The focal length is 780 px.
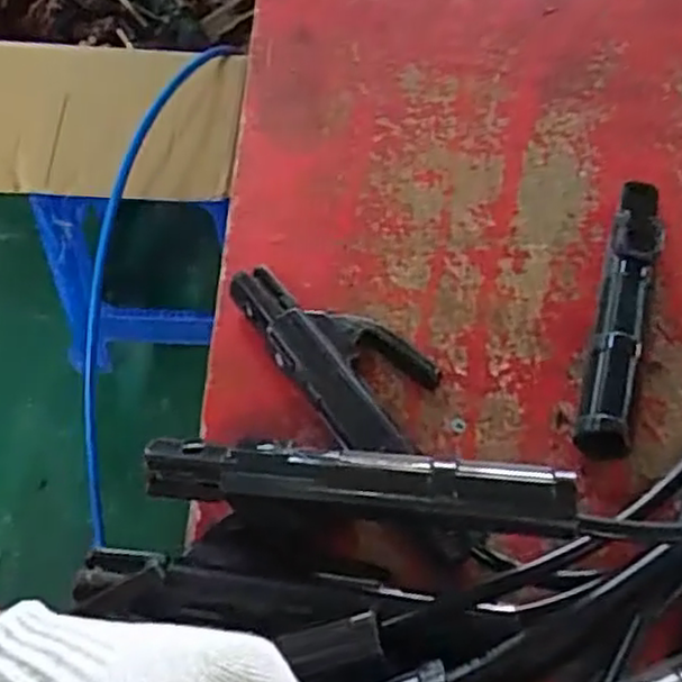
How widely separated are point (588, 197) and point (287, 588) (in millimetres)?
314

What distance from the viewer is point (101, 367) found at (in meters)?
1.277

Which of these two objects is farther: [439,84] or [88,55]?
[88,55]

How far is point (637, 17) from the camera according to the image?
0.610 metres

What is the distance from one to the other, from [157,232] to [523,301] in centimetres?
110.6

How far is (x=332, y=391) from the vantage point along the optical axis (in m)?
0.399

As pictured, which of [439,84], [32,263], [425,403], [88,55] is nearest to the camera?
[425,403]

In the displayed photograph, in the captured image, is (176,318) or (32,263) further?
(32,263)

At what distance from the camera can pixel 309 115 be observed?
548 millimetres

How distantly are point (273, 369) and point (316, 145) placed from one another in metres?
0.183

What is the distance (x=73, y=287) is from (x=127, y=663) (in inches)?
38.16

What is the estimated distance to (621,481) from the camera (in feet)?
1.346

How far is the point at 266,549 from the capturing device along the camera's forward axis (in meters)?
0.379

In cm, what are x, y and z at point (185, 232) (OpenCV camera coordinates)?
(-28.8, -20.3, 145.4)

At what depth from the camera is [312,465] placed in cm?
35.7

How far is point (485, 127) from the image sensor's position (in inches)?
21.30

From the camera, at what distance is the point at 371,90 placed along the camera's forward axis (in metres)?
0.561

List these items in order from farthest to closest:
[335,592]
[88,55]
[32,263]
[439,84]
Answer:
[32,263]
[88,55]
[439,84]
[335,592]

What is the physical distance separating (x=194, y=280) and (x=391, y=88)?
1.013 metres

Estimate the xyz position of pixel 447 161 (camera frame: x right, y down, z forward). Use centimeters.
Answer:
(7.3, -12.2, 52.6)

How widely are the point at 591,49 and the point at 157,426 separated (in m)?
0.931

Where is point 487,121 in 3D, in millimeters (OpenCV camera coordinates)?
(104, -155, 545)

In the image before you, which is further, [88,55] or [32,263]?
[32,263]
